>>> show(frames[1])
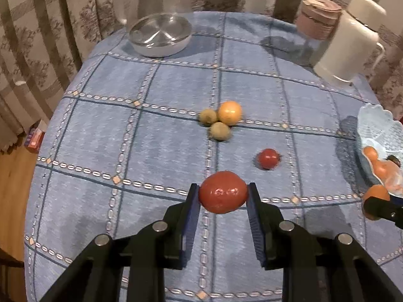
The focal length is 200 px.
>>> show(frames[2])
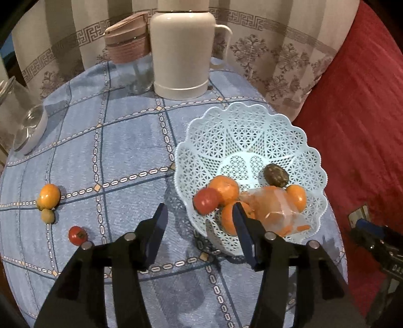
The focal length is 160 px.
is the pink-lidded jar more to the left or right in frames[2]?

left

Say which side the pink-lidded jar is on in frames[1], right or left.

right

